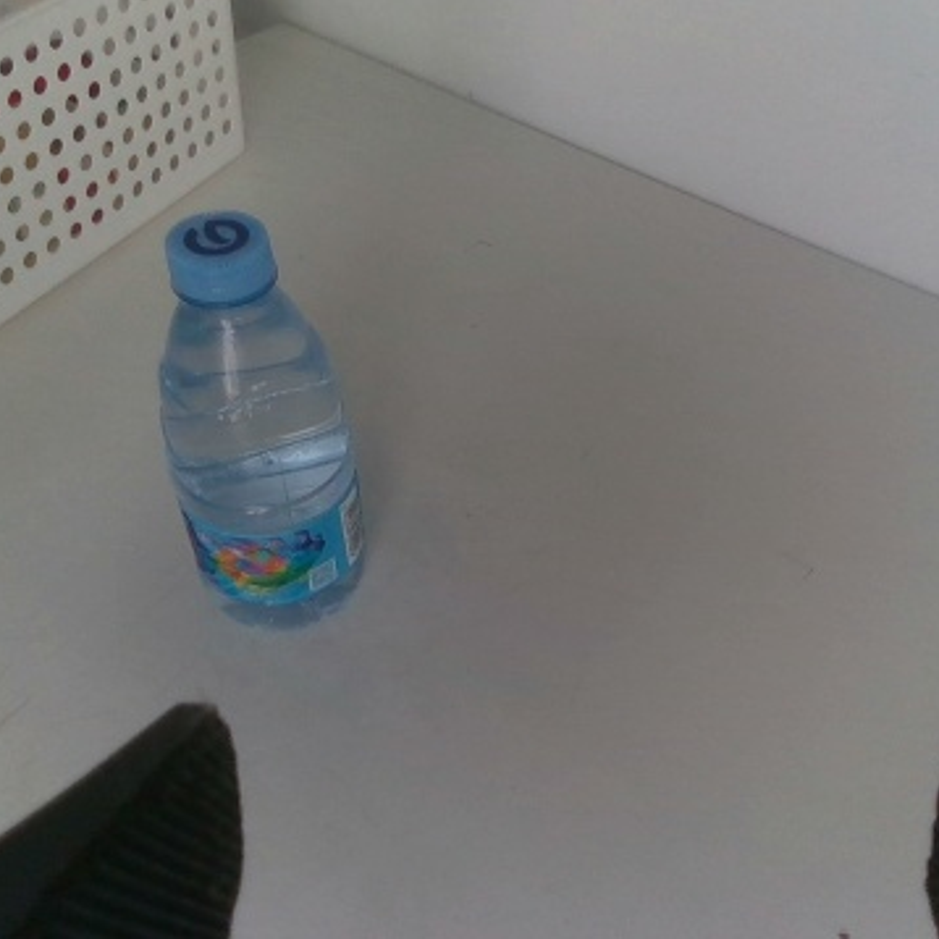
is the gripper right of the bottle
Yes

Tell me the along-axis distance from the gripper's tips to the bottle.
Looks like 26.7 cm.

